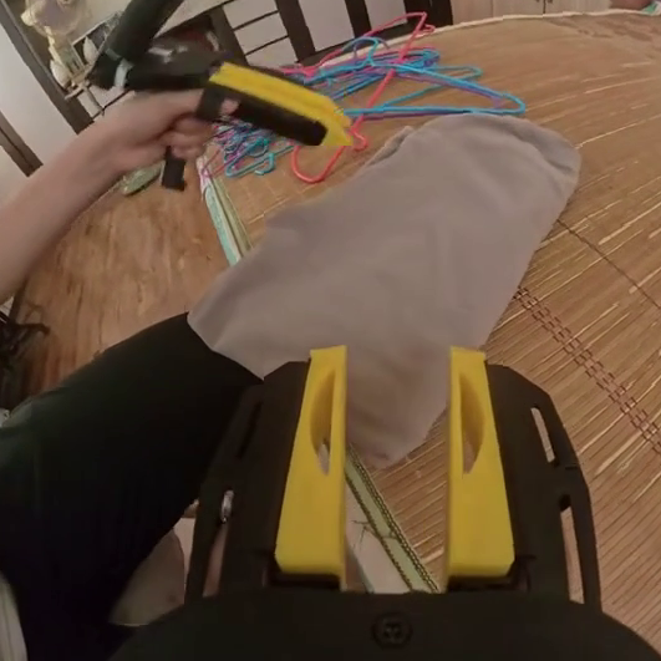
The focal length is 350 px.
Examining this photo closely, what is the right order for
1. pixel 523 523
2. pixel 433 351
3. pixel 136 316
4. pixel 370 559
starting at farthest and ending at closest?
pixel 136 316, pixel 433 351, pixel 370 559, pixel 523 523

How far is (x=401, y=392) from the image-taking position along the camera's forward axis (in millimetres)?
237

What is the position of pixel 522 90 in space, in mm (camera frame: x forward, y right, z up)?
(440, 292, 401)

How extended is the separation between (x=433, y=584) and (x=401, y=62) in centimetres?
77.8

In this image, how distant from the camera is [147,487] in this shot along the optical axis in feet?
0.893

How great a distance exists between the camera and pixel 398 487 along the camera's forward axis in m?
0.212

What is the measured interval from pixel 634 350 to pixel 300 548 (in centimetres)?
27.3

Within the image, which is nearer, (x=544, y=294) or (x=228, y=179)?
(x=544, y=294)

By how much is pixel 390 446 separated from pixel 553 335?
0.488 ft

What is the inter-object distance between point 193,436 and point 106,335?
1.527m

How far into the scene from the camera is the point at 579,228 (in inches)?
10.64

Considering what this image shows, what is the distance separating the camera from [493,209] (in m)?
0.277

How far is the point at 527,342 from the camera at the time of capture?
234mm

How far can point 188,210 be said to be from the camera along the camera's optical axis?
5.836ft

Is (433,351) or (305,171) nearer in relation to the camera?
(433,351)

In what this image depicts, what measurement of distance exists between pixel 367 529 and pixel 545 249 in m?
0.273

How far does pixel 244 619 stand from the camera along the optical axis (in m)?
0.044

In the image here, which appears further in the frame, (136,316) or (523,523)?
(136,316)

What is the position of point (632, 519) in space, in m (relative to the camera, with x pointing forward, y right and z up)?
(0.145, 0.187, -0.118)

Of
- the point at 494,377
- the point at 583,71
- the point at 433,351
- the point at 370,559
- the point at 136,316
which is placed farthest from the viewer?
the point at 136,316

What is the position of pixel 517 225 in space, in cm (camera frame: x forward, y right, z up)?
(26.8, 15.7, 9.3)

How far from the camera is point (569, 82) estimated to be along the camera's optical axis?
1.418 feet

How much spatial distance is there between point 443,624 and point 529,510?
1.27 inches
